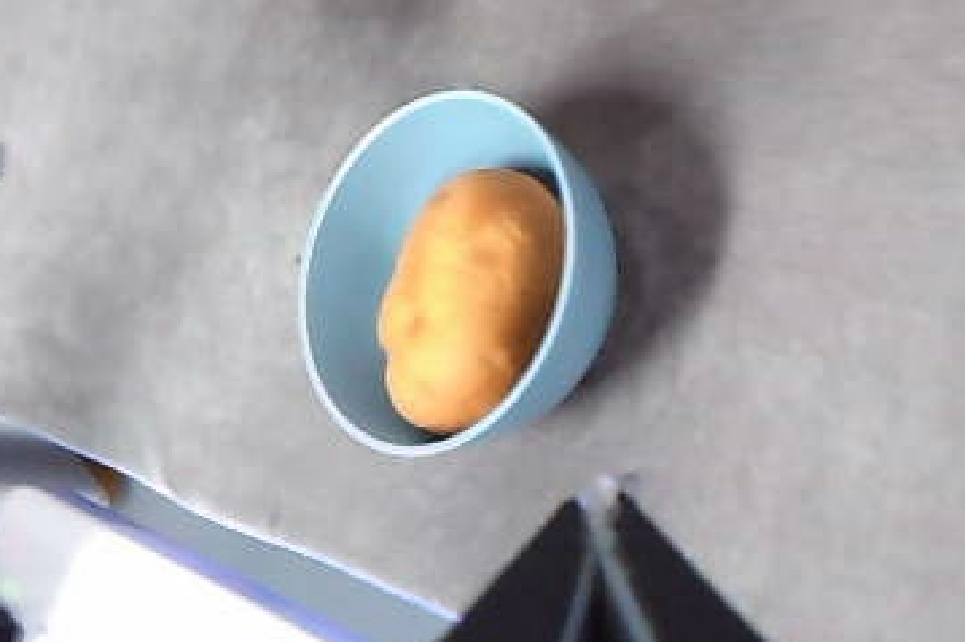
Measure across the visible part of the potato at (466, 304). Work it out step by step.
Real size ≈ 8.8 cm
Opposite edges: (421, 424), (517, 174)
Apparent size = √((517 - 421)² + (424 - 174)²) = 268 px
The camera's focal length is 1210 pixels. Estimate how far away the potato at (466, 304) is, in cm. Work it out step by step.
Distance = focal length × real size / apparent size = 1210 × 8.8 / 268 = 39.7 cm
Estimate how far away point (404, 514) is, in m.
0.457
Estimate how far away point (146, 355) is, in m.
0.567
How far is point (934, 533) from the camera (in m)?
0.341
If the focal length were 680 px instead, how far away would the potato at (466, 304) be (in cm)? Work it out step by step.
Distance = focal length × real size / apparent size = 680 × 8.8 / 268 = 22.3 cm
